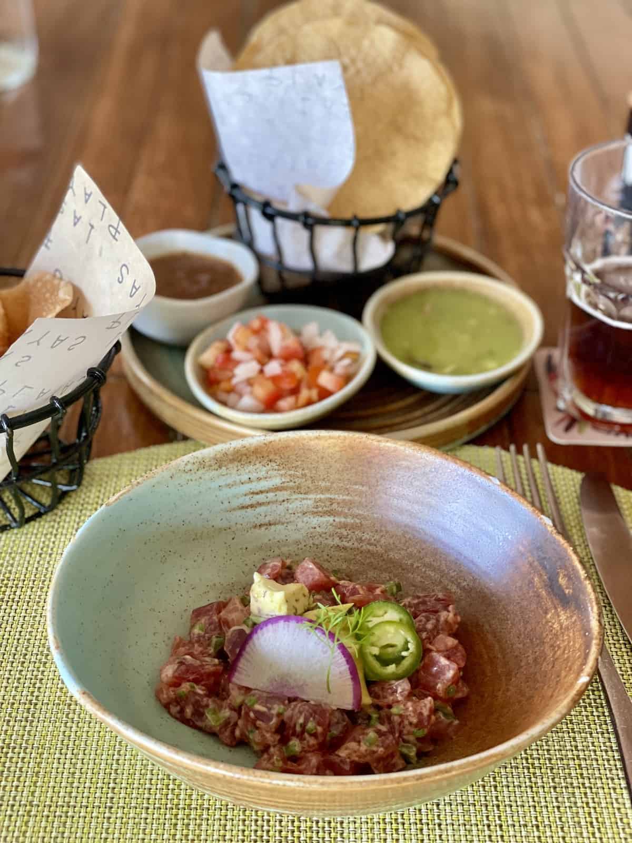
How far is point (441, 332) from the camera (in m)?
0.437
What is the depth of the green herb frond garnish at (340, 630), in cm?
24.2
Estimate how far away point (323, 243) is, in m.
0.467
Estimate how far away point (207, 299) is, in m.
0.436
